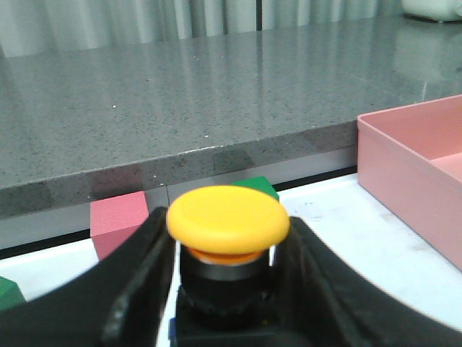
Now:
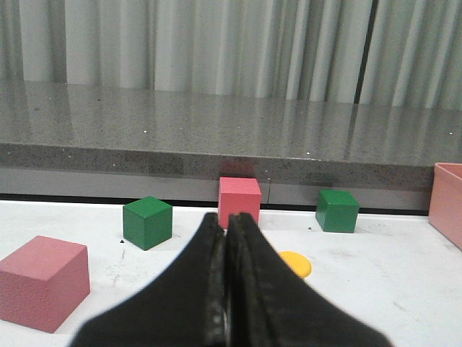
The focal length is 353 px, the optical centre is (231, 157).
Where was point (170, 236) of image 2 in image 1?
hidden
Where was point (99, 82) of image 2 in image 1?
out of view
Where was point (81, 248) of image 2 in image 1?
out of view
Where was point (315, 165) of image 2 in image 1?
[218, 153]
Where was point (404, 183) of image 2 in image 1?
[326, 146]
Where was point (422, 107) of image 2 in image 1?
[329, 21]
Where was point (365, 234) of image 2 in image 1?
hidden
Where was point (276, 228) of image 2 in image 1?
hidden
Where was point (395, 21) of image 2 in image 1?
out of view
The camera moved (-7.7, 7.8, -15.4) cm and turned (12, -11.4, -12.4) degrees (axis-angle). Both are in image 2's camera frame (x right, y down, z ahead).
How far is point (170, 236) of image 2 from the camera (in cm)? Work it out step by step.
Same point in image 1: hidden, so can't triangulate
Depth ≈ 49.6 cm
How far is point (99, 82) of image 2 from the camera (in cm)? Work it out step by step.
Same point in image 1: out of view, so can't triangulate
Depth ≈ 115.6 cm
